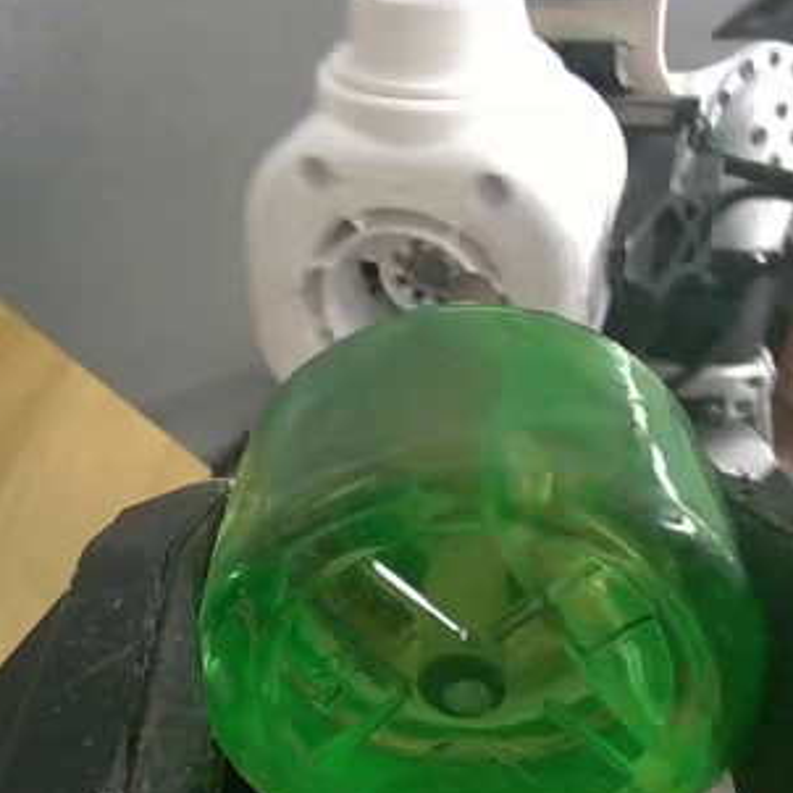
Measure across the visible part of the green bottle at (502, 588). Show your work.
Physical span: about 3.9 cm
Endpoints: (206, 588), (749, 588)
Span in the image = 749 - 206 = 543 px
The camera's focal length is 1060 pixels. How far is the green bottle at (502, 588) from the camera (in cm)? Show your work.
Depth = focal length * physical span / span in the image = 1060 * 3.9 / 543 = 7.6 cm
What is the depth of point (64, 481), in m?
0.503
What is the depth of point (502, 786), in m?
0.083
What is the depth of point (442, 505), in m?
0.074
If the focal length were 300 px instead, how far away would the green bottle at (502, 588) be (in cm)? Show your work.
Depth = focal length * physical span / span in the image = 300 * 3.9 / 543 = 2.2 cm
